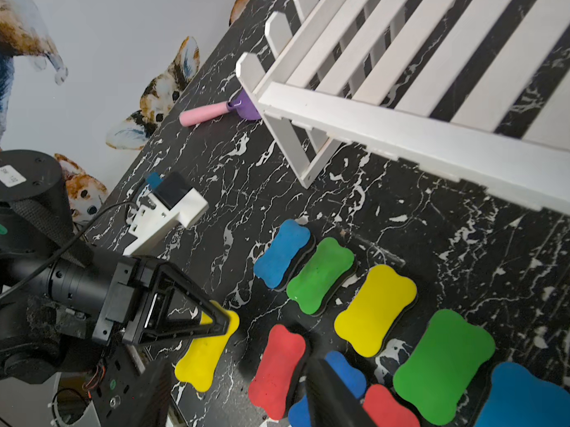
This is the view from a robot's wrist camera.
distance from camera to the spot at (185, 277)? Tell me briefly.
10 in or so.

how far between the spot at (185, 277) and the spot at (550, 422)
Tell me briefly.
About 10 in, straight-line.

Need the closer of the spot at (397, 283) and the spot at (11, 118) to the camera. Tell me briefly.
The spot at (397, 283) is nearer.

